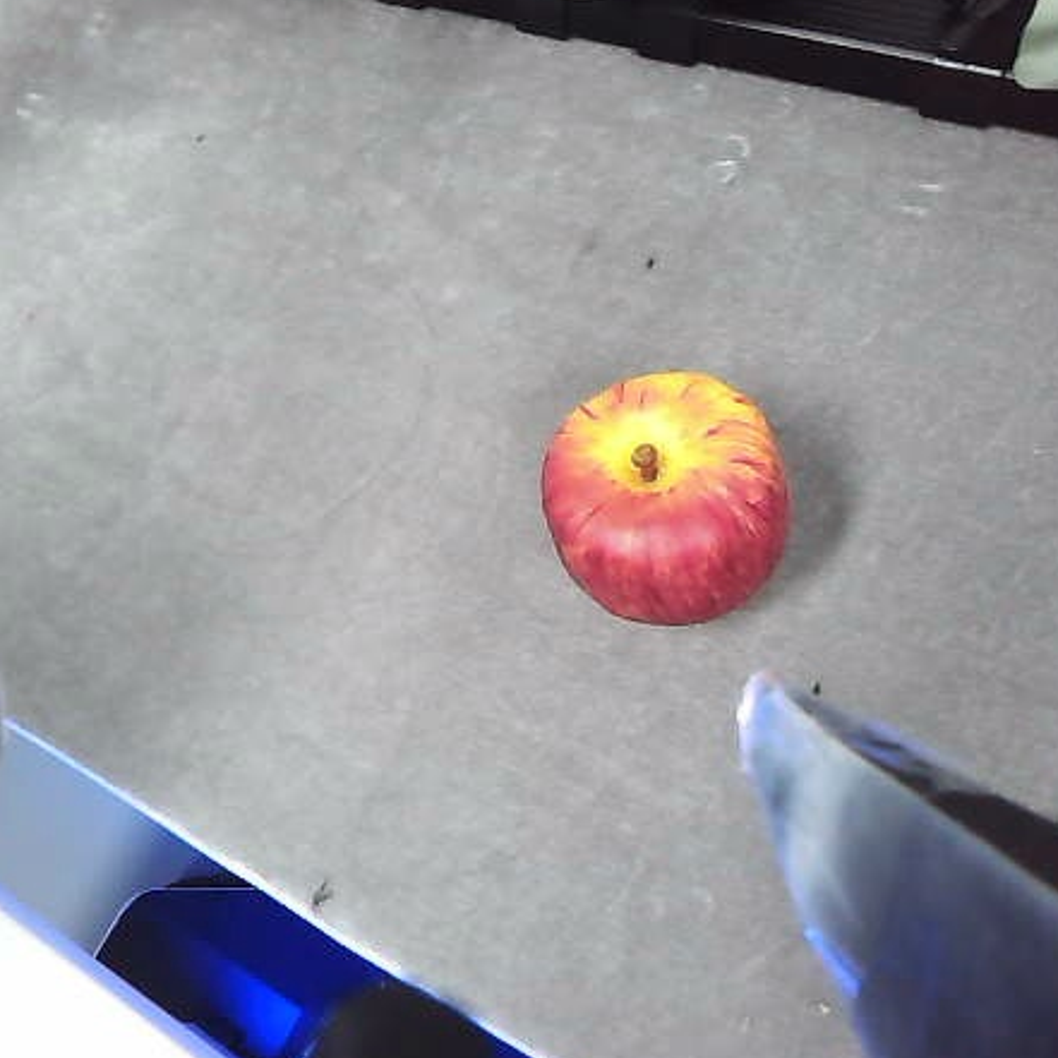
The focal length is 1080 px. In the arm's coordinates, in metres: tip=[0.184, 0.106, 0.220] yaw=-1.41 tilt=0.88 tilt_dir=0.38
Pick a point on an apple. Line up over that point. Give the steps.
Apple: at (665, 495)
Spot straight below the gripper: (554, 916)
Gap right in the picture ~ 0.044 m
Gap up in the picture ~ 0.100 m
Picture right, in the arm's axes = (cos(yaw), sin(yaw)) = (cos(-1.41), sin(-1.41)) = (0.160, -0.987)
Picture up, in the arm's axes = (-sin(yaw), cos(yaw)) = (0.987, 0.160)
Move = gap right * picture right + gap up * picture up = 0.044 * (0.160, -0.987) + 0.100 * (0.987, 0.160) = (0.106, -0.027) m
Goal = tip + move = (0.184, 0.106) + (0.106, -0.027) = (0.290, 0.079) m
Length of the move = sqrt(0.106**2 + (-0.027)**2) = 0.109 m
Lined up before the move (within 0.02 m)? 0.109 >= 0.02, so no
